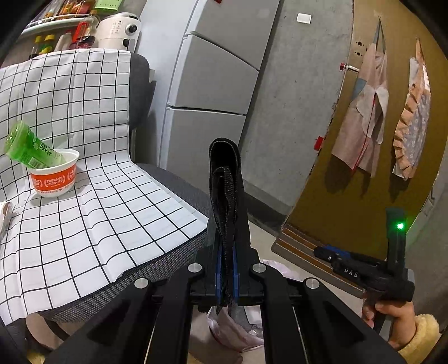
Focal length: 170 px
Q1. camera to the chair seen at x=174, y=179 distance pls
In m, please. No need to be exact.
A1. 0.40 m.

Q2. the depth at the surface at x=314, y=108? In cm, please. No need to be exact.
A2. 74 cm.

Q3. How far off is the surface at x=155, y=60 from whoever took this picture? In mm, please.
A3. 483 mm.

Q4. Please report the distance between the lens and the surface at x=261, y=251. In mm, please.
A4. 904 mm.

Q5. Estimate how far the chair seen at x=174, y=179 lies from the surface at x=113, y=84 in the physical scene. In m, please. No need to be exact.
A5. 0.33 m.

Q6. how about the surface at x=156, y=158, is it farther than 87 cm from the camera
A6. No.

